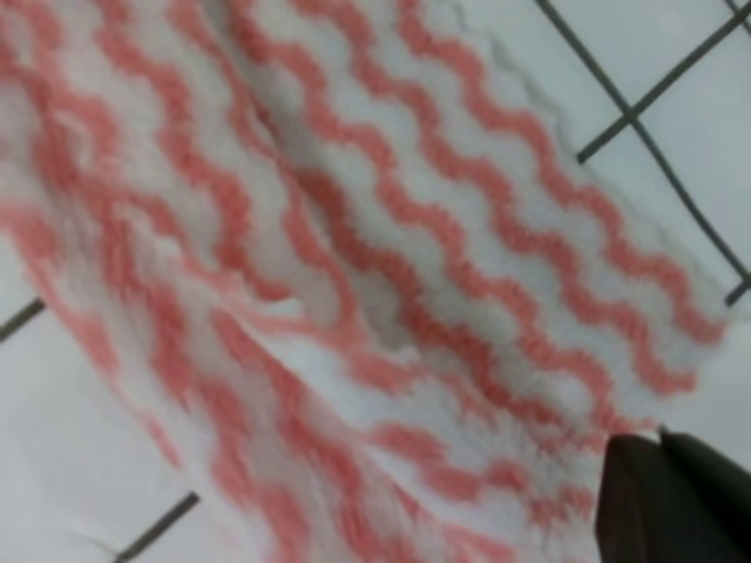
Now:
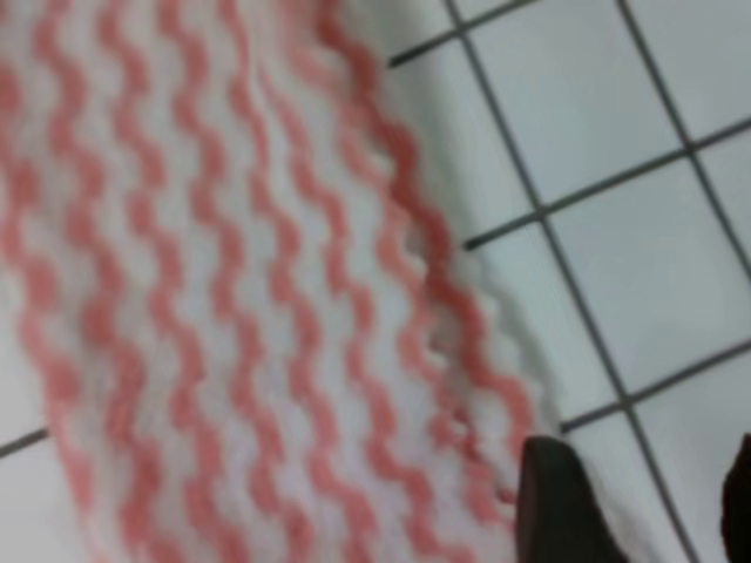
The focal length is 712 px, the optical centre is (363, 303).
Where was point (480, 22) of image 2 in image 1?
out of view
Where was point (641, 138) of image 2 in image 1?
out of view
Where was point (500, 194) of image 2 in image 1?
out of view
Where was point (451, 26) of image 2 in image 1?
out of view
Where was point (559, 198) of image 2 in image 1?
out of view
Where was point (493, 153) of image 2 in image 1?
out of view
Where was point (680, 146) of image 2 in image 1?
out of view
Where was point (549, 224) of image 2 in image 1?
out of view
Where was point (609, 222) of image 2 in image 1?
out of view
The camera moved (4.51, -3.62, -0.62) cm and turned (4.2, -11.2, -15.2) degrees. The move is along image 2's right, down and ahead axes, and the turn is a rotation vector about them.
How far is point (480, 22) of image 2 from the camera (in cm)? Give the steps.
Match in image 1: out of view, so can't triangulate
Estimated depth ≈ 16.1 cm
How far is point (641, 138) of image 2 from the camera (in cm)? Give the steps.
Match in image 1: out of view, so can't triangulate
Estimated depth ≈ 16.0 cm
